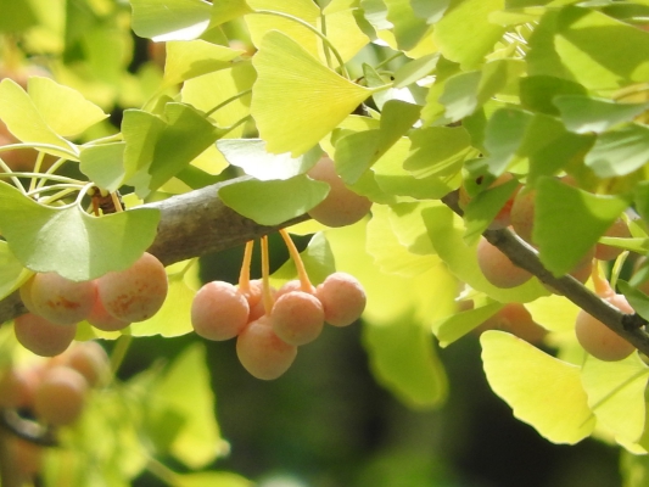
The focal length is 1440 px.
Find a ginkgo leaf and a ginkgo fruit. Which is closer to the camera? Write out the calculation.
Ginkgo leaf: pixel (297, 96), depth ≈ 50.3 cm
Ginkgo fruit: pixel (336, 197), depth ≈ 56.3 cm
Comparison: 50.3 < 56.3
Closer to the camera: ginkgo leaf
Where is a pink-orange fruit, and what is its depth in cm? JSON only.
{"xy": [134, 290], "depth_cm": 55.7}
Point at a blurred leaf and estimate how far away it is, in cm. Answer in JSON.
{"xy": [468, 258], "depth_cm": 61.2}
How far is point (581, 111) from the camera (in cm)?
43.2
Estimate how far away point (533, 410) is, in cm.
65.9
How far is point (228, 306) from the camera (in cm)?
63.0
